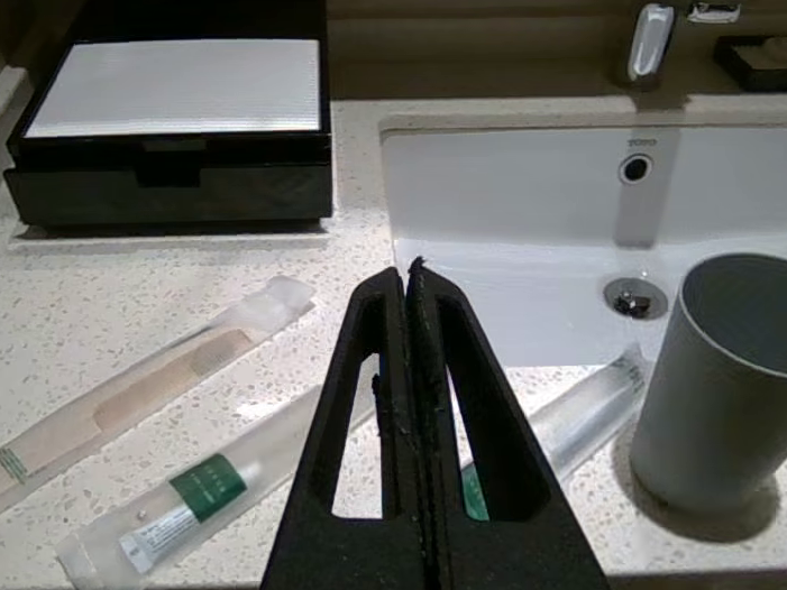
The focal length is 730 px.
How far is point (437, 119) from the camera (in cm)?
64.3
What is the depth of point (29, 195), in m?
0.484
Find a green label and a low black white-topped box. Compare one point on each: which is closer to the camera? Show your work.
Green label: pixel (207, 485), depth ≈ 35.1 cm
Low black white-topped box: pixel (172, 131), depth ≈ 48.3 cm
Comparison: 35.1 < 48.3
Answer: green label
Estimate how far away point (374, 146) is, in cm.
60.6
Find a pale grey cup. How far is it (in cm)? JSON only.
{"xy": [771, 335], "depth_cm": 33.4}
